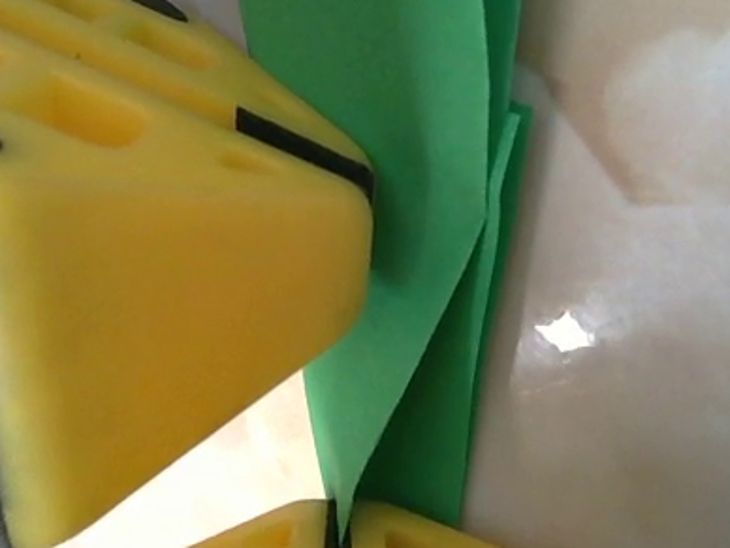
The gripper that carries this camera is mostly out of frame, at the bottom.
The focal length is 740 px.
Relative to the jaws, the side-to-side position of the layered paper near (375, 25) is 3 mm right.
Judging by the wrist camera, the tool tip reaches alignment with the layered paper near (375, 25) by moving up.
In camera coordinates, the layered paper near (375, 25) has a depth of 76 mm.
